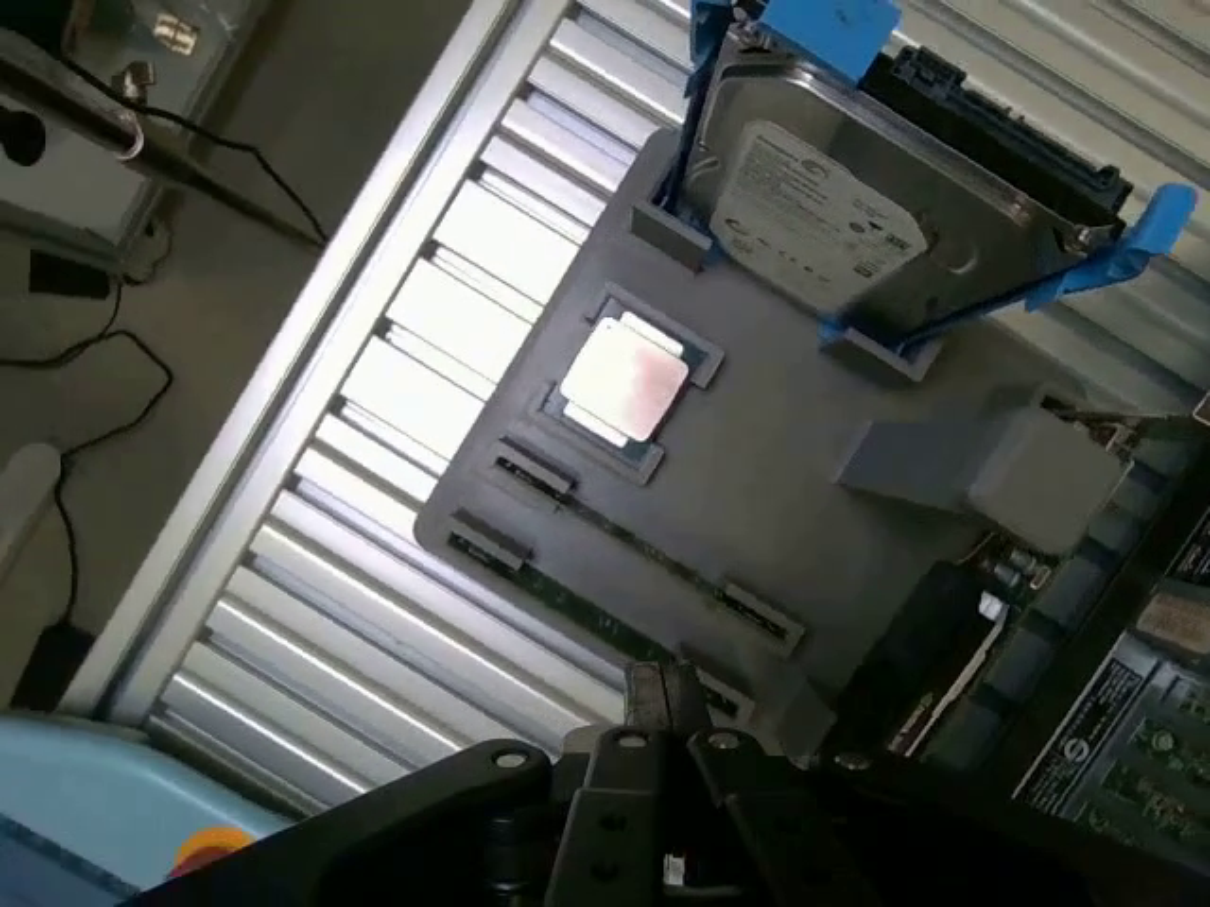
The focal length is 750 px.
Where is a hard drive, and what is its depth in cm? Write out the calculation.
Position in the image: (893, 199)
Opposite edges: (714, 82), (1029, 284)
Size in pixels = √((1029 − 714)² + (284 − 82)²) = 374 px
Actual size ≈ 9.7 cm
Distance from the camera = focal length × actual size ÷ size in pixels = 750 × 9.7 ÷ 374 = 19.5 cm
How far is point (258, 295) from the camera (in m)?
1.20
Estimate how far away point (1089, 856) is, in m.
0.08
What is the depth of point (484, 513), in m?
0.32
